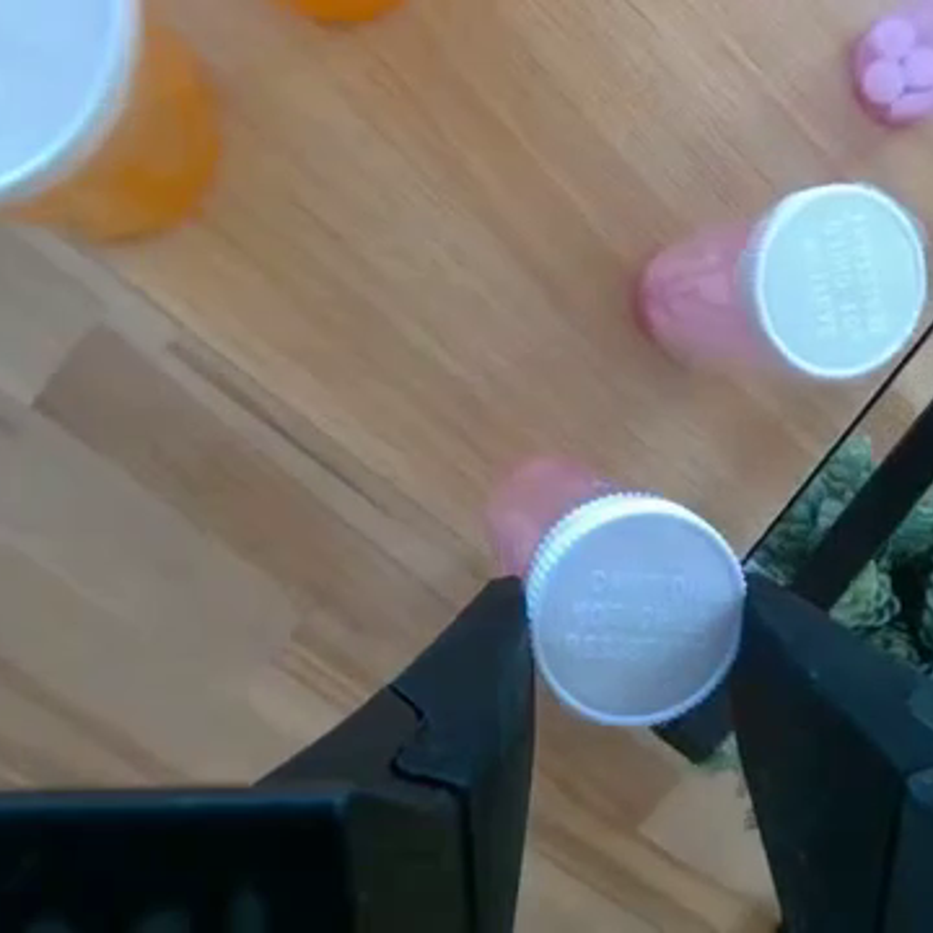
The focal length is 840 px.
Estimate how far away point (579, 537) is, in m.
0.095
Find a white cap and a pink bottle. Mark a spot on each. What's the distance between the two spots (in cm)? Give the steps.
White cap: at (633, 574), depth ≈ 9.7 cm
Pink bottle: at (783, 294), depth ≈ 11.5 cm
Difference across the image ≈ 4.2 cm
Depth difference = 11.5 − 9.7 = 1.8 cm
Total distance = √(difference across the image² + depth difference²) = √(4.2² + 1.8²) = 4.6 cm
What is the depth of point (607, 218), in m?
0.169
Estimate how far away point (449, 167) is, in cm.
16.2
